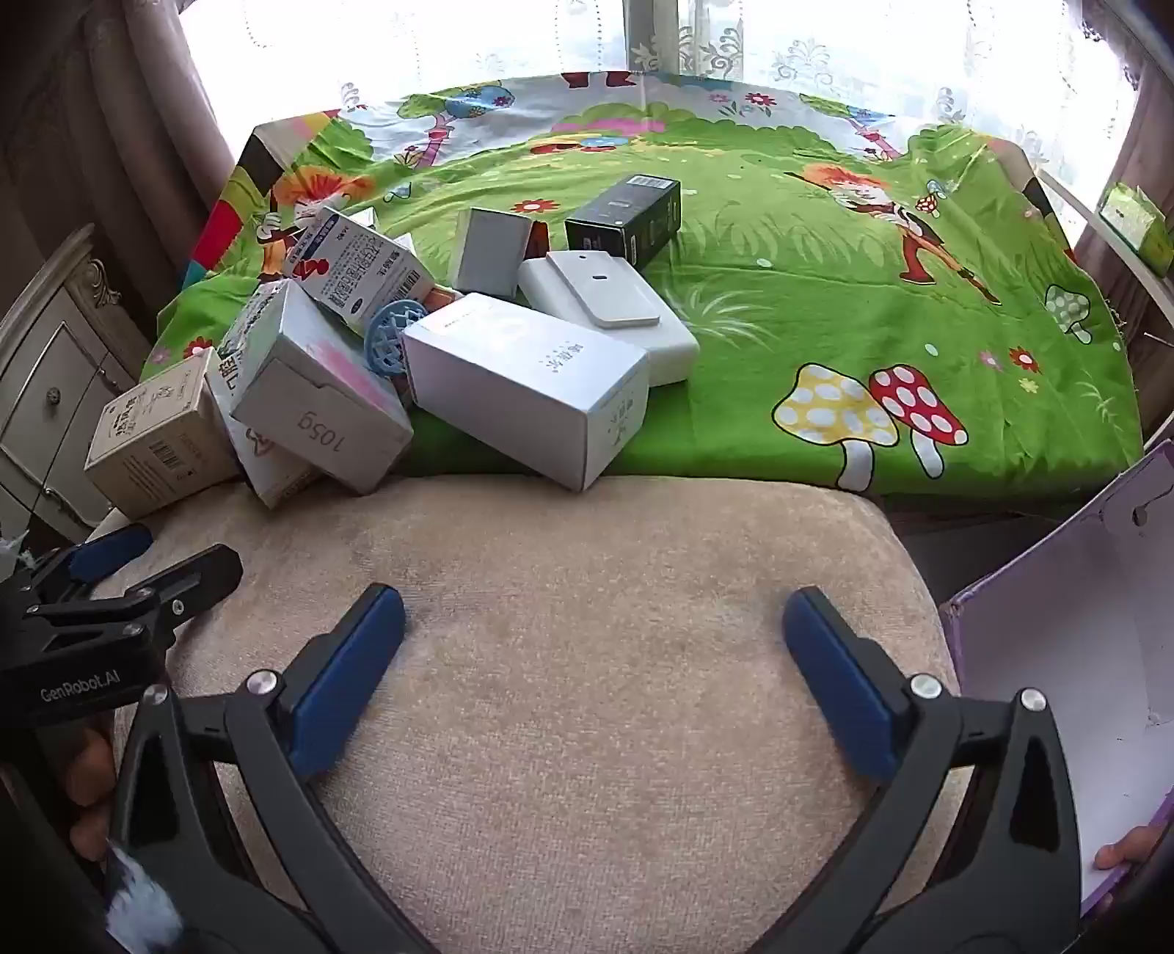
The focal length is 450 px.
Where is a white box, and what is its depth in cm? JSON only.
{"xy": [552, 392], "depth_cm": 13.2}
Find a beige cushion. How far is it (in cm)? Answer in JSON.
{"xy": [593, 753], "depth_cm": 7.3}
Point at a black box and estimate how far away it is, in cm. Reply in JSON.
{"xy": [629, 223], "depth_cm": 22.6}
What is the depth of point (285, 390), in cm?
12.0
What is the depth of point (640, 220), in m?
0.235
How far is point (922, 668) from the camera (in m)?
0.088
